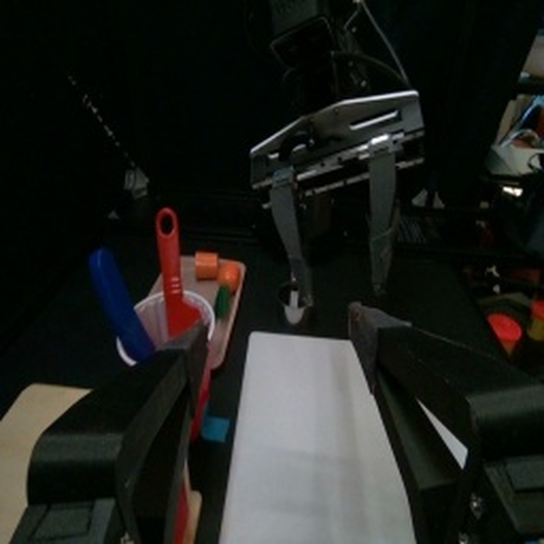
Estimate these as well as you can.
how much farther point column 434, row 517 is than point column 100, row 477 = 3.0 cm
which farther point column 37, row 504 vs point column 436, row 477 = point column 436, row 477
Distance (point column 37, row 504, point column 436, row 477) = 10.5 cm
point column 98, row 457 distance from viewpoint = 6.9 cm
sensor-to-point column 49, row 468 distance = 6.9 cm
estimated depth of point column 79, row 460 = 6.9 cm
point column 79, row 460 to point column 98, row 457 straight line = 0.4 cm
